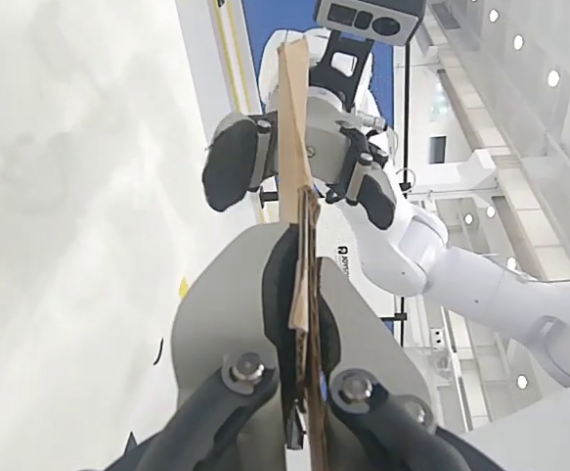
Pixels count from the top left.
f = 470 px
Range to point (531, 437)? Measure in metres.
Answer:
0.45 meters
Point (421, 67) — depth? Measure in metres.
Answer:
6.76 meters
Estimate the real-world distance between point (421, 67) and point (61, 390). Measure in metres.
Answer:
7.22 meters
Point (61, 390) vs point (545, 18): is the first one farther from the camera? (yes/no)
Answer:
No
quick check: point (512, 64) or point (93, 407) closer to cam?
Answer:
Point (93, 407)
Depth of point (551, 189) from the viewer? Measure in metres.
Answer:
5.85 meters
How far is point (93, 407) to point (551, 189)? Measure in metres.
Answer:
6.57 meters
